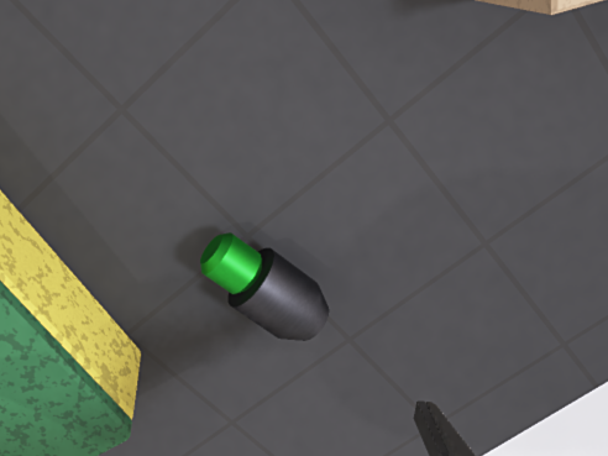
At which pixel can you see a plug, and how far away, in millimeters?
(266, 288), 157 millimeters

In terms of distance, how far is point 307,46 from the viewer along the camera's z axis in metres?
0.152

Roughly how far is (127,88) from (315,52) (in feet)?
0.157

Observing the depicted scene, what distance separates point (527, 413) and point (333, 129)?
0.125m

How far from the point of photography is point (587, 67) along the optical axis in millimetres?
167

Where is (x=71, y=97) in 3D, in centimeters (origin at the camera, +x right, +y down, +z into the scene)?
(-5.9, -3.3, 14.6)

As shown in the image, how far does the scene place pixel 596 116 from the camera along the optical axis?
17.3cm

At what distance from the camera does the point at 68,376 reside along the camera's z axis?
5.42 inches

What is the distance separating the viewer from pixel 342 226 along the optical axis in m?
0.175

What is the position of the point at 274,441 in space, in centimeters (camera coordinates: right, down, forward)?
(-1.0, 7.4, 20.6)

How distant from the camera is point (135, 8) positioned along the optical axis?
0.141 m

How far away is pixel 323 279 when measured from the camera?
0.594 feet

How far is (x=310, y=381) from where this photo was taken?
19.7 cm
